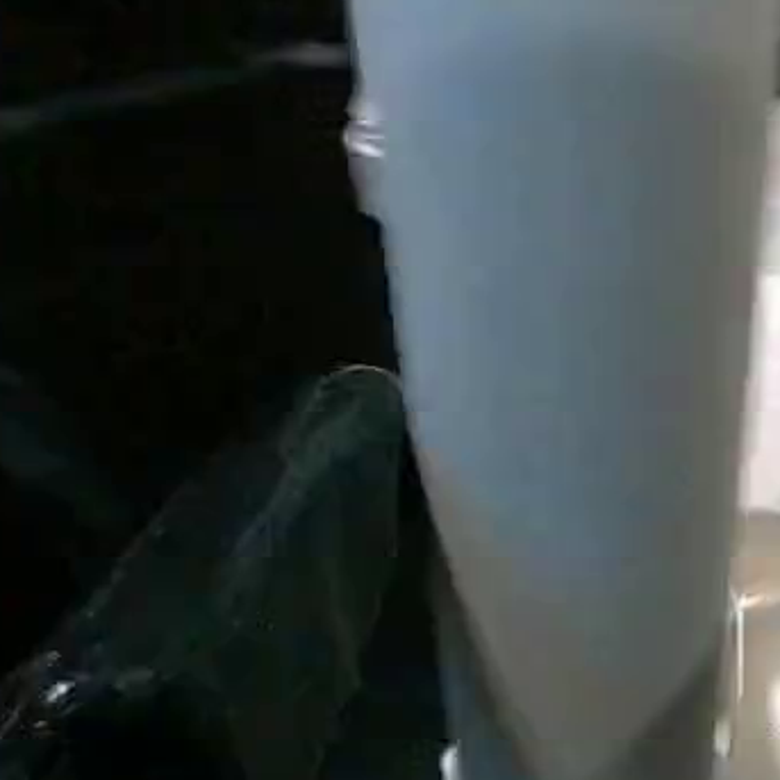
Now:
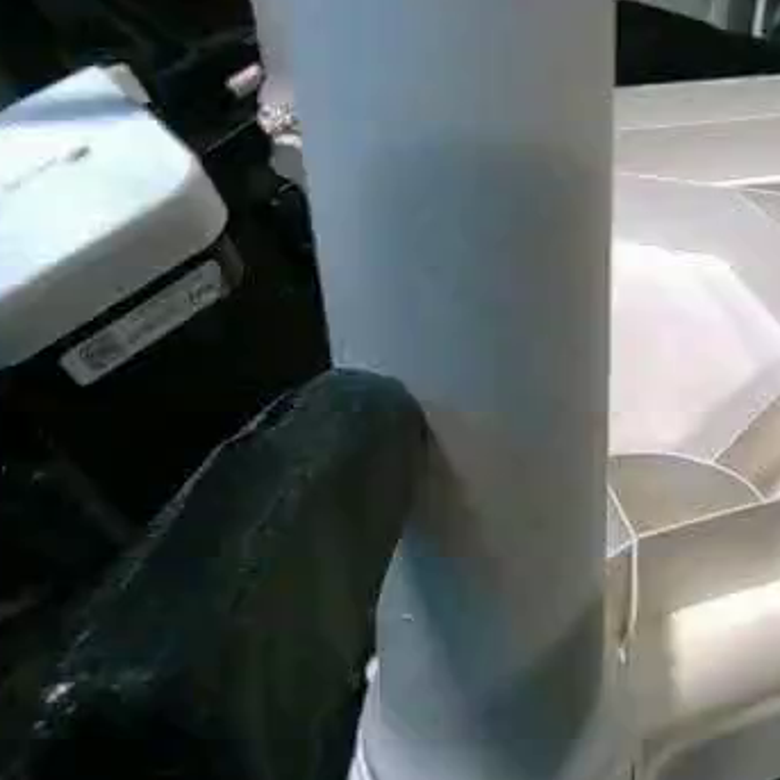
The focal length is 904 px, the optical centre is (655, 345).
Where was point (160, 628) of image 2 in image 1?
on the gripper
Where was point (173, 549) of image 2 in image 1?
on the gripper
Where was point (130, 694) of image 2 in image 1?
on the gripper
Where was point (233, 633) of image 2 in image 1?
on the gripper
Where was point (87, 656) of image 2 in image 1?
on the gripper
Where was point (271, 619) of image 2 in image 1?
on the gripper
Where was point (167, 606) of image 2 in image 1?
on the gripper
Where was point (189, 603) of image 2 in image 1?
on the gripper
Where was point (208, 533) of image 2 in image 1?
on the gripper
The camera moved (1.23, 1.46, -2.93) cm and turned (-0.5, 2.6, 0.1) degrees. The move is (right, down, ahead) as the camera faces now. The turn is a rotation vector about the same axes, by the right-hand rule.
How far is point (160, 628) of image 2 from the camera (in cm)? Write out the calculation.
Match in image 1: it moves with the camera, so can't triangulate
Depth ≈ 6.2 cm
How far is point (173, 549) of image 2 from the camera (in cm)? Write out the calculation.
Match in image 1: it moves with the camera, so can't triangulate
Depth ≈ 7.0 cm
